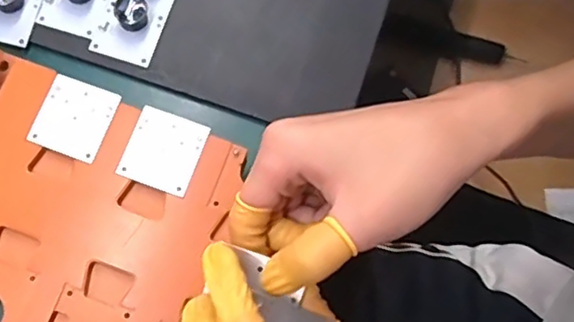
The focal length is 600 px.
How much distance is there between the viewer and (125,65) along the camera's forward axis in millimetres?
411

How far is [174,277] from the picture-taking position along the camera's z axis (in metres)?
0.342

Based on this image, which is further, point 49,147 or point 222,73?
point 222,73

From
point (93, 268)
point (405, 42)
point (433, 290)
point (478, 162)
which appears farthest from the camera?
point (405, 42)

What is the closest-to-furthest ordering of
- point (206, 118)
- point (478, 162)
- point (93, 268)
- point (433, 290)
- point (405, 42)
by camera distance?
point (478, 162)
point (93, 268)
point (206, 118)
point (433, 290)
point (405, 42)

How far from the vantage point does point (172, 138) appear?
36.5 centimetres

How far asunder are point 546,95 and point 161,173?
21.2 centimetres

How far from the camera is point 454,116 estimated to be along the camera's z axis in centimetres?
28.2

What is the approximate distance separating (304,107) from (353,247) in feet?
0.622

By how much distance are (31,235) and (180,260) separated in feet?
0.299

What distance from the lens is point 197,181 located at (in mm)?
360

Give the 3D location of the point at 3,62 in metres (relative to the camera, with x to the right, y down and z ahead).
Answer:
(-0.181, -0.063, 0.368)

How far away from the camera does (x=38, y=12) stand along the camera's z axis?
0.411 meters

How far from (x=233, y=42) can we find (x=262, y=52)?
23 mm

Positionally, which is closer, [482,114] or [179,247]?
[482,114]

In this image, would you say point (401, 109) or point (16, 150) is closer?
point (401, 109)

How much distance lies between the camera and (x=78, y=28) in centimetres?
41.2

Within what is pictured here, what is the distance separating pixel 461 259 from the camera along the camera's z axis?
60.1 cm

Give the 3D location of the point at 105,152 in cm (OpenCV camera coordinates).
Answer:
(-11.2, -0.5, 35.9)

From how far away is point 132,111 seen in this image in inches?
14.50

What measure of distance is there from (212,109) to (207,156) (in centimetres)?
6.1

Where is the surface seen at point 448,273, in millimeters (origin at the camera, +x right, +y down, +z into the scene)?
(150, 107, 578)

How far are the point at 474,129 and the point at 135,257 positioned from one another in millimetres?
197
